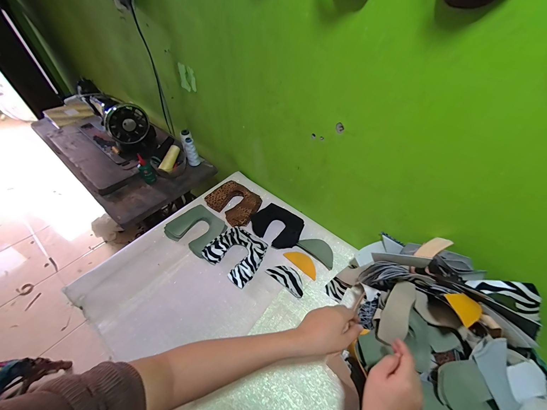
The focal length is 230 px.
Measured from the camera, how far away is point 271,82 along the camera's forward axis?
562 millimetres

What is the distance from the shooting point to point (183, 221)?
72.5 centimetres

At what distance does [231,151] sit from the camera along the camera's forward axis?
865 mm

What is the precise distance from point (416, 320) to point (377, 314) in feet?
0.22

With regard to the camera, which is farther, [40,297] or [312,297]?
[40,297]

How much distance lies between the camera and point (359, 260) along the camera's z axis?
1.968 ft

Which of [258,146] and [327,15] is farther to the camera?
[258,146]

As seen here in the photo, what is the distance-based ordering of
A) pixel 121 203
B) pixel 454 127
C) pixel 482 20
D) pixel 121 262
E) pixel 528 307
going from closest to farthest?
pixel 482 20, pixel 454 127, pixel 528 307, pixel 121 262, pixel 121 203

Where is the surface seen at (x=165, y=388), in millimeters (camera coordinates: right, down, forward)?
(-131, 224, 282)

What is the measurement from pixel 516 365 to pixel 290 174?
61.7 cm

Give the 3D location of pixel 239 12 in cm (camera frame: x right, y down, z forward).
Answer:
(-7.4, -42.3, 50.9)

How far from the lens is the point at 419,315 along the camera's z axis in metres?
0.43

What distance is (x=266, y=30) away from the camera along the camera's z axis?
19.35 inches

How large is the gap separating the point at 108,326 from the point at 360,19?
2.656 ft

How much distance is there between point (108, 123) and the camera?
0.75 m

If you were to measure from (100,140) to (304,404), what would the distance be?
1142mm

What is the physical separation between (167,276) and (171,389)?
15.13 inches

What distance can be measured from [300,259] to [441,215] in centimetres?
36.0

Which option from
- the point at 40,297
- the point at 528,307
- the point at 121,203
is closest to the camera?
the point at 528,307

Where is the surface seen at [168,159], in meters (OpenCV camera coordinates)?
(-0.383, -0.168, 0.846)

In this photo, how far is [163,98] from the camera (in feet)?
3.05

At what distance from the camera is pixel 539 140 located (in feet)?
1.06

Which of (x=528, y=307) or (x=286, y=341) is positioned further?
(x=528, y=307)
